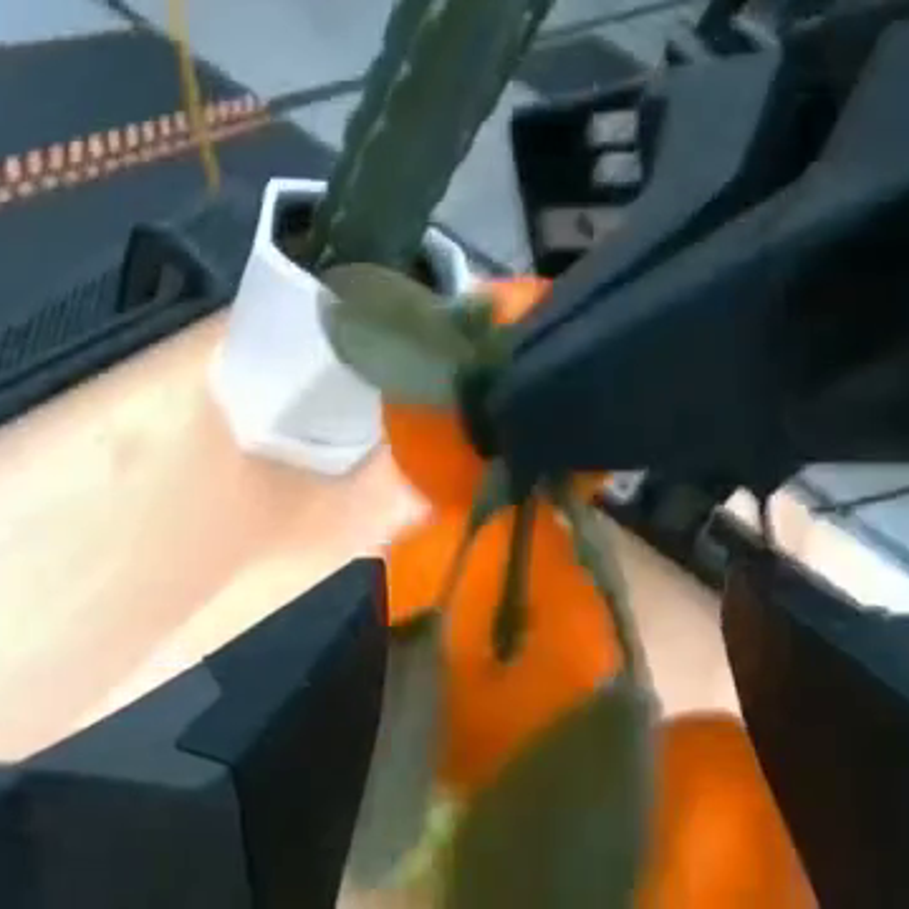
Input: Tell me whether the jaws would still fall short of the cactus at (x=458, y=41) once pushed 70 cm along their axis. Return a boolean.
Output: false
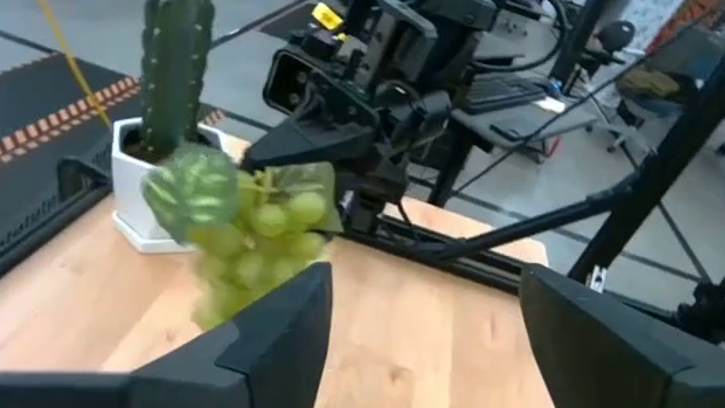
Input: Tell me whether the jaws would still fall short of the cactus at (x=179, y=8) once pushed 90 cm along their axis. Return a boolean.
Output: false
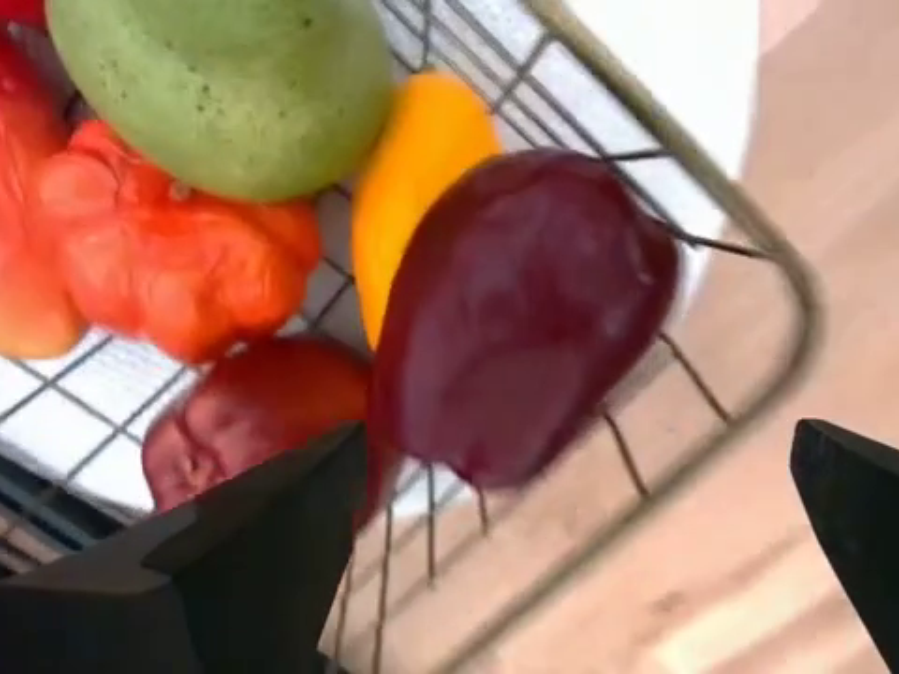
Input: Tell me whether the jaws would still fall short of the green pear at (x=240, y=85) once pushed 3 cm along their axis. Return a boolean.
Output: true
